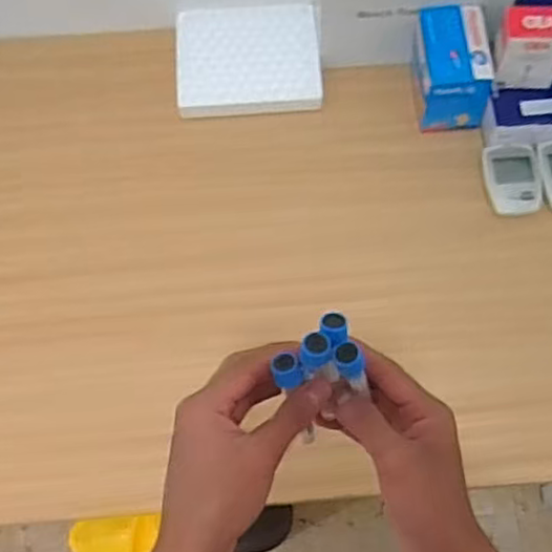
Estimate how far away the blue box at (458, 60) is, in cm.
80.3
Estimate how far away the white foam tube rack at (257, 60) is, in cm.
85.3
